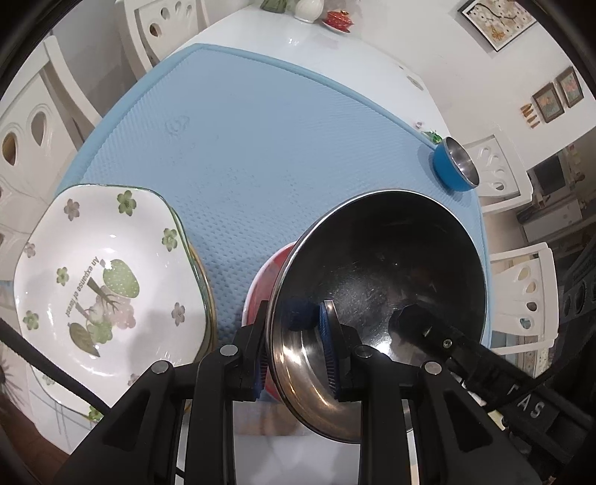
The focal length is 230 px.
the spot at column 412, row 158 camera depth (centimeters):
36.4
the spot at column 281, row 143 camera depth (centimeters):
26.1
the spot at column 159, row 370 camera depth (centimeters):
6.1
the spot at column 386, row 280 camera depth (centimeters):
14.9
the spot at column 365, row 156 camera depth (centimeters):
31.1
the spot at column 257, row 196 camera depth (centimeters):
23.0
